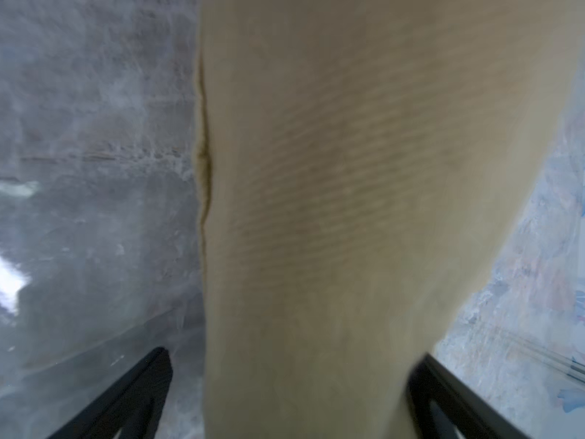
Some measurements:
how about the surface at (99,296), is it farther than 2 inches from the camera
Yes
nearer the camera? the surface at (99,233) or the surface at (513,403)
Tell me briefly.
the surface at (99,233)
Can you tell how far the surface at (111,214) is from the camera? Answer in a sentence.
It's 3.4 inches away.
